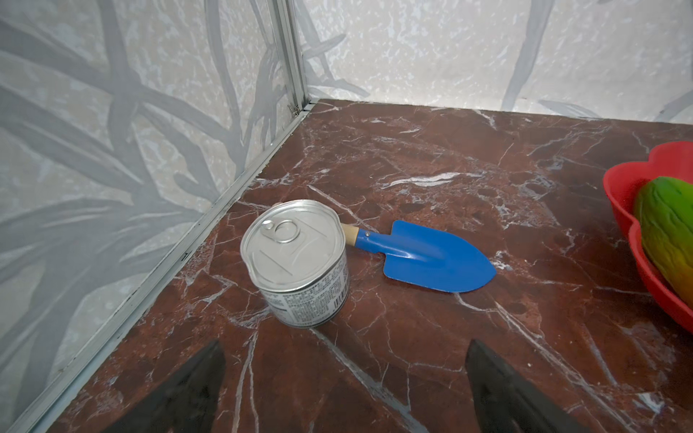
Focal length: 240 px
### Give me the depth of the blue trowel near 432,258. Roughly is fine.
220 mm

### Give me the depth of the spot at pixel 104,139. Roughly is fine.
239 mm

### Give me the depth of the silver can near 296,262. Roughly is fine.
166 mm

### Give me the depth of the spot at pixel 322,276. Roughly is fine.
156 mm

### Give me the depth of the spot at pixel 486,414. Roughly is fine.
81 mm

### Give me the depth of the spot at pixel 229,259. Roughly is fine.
245 mm

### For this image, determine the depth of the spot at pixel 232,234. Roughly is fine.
266 mm

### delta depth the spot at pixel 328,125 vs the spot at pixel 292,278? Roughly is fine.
247 mm

